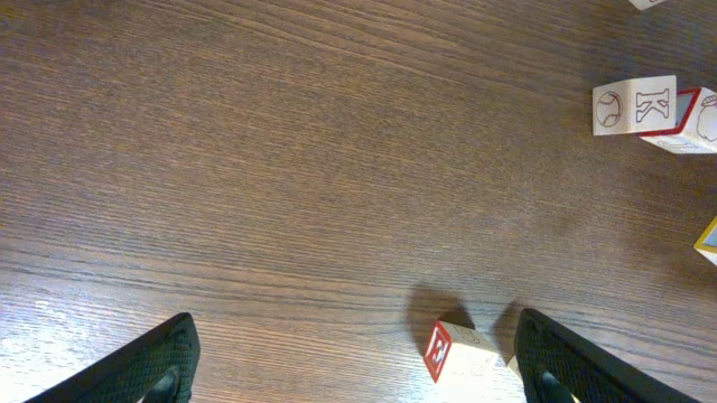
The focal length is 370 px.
Operator: Would pixel x=170, y=302 be more than 0.1 m from the camera in this shot?
Robot: Yep.
Operator: Would pixel x=418, y=87 be more than 0.5 m from the camera in this shot?
Robot: Nope.
Operator: Would pixel x=308, y=200 be more than 0.4 m from the camera in this shot?
Robot: Nope.
Operator: Would pixel x=657, y=83 be more than 0.08 m from the camera in this shot?
Robot: Yep.
Operator: Would pixel x=689, y=183 be more than 0.1 m from the camera in this shot?
Robot: Yep.
